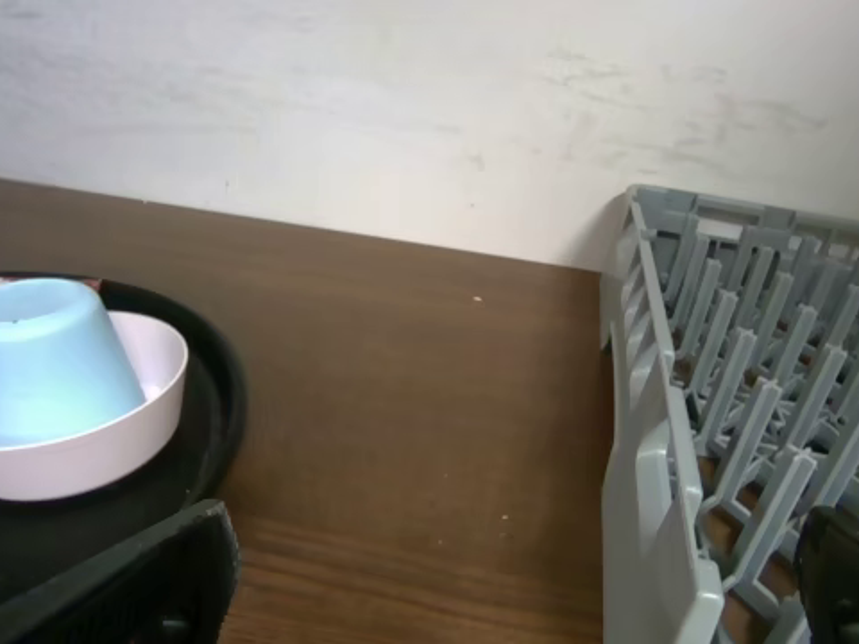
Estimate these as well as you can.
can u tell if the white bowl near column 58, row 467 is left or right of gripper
Left.

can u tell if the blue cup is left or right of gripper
Left.

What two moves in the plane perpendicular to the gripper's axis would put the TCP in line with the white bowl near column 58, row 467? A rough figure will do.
Left: 21 centimeters; down: 10 centimeters.

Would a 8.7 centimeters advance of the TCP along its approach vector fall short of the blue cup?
Yes.

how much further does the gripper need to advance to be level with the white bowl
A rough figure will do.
14 centimeters.

